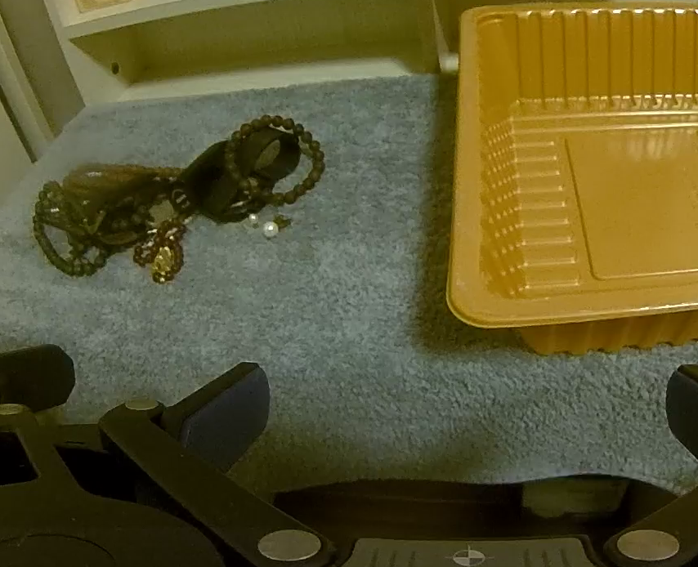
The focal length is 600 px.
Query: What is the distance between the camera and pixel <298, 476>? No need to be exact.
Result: About 278mm.
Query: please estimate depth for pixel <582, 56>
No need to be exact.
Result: About 368mm.
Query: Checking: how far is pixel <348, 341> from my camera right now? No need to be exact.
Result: About 296mm.
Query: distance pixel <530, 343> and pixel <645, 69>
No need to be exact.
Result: About 239mm.
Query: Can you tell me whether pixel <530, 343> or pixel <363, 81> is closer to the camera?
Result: Pixel <530, 343>.
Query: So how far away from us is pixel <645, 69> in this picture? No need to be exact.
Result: About 361mm.
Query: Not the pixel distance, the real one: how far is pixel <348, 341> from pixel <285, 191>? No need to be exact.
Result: About 132mm.
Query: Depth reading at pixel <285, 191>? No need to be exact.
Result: About 387mm.
